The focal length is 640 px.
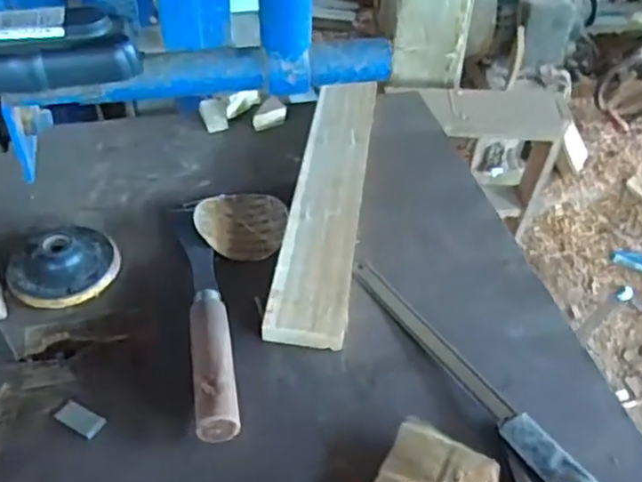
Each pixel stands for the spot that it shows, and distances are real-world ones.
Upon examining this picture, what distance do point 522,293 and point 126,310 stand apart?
0.346 metres

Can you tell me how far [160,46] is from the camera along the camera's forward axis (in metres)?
0.897

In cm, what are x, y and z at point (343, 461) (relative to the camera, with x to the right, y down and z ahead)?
(1.6, 15.5, 44.9)

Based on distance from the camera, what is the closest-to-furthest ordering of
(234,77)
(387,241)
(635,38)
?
1. (234,77)
2. (387,241)
3. (635,38)

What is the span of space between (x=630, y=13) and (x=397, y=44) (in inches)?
38.07

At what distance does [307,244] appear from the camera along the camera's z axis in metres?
0.584

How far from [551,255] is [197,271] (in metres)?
1.405

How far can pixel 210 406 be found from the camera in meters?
0.451

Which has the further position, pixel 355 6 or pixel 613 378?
pixel 355 6

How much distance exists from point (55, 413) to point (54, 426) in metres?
0.011

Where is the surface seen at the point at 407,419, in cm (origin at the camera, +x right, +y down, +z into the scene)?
(6.5, 13.3, 48.0)

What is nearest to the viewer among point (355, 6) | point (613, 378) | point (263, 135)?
point (263, 135)

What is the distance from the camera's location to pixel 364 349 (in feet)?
1.733

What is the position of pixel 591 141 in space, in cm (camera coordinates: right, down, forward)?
(85.9, -31.5, 203.4)

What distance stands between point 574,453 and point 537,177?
37.47 inches

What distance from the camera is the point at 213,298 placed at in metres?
0.534

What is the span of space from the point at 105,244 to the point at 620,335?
1.380 m

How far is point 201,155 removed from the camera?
705 mm

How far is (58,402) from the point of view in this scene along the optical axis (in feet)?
1.583

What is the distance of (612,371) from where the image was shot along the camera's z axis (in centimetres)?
149.9

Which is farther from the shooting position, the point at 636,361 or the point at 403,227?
the point at 636,361

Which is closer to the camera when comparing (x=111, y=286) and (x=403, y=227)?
(x=111, y=286)

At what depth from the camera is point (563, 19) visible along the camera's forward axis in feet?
4.656
